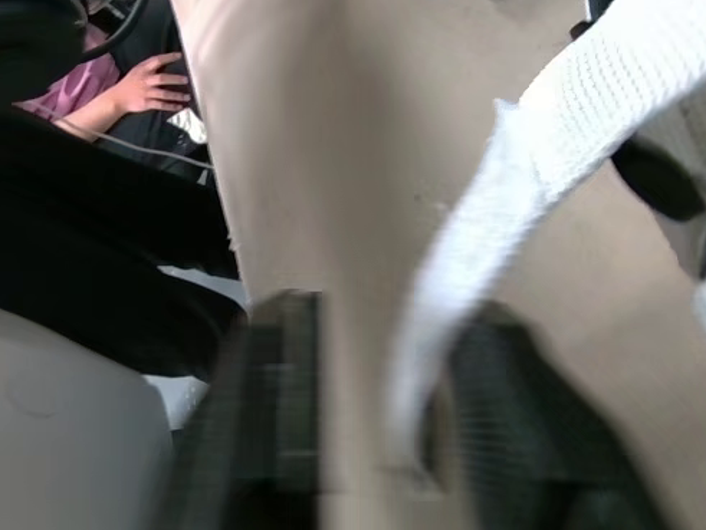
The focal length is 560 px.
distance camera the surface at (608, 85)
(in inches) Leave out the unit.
2.5
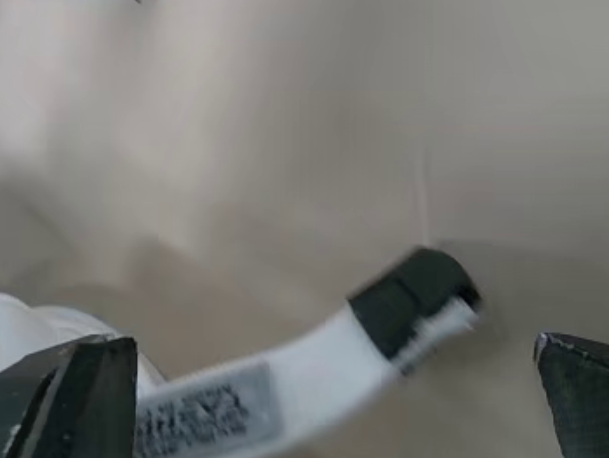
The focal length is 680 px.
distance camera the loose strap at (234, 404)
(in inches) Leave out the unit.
4.0
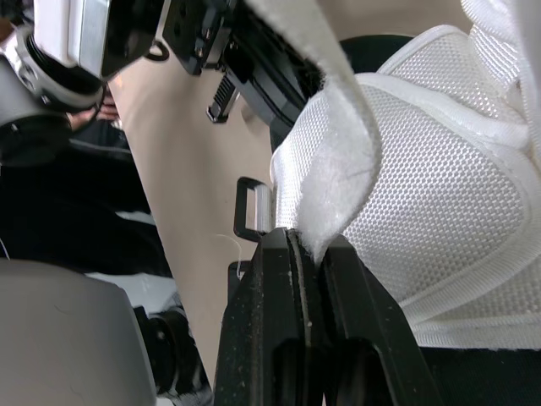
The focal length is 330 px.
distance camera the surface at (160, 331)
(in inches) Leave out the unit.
12.9
